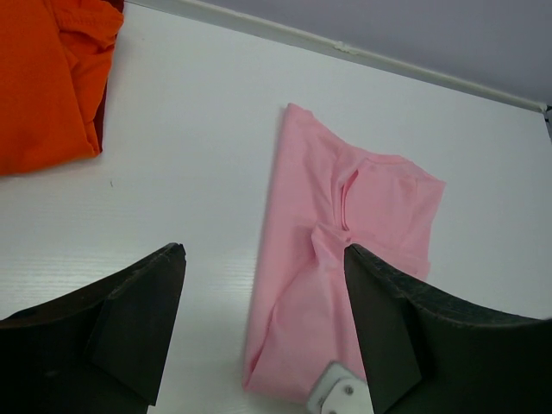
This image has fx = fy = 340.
Please say if the pink cloth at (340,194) is on the left or right of the tool. right
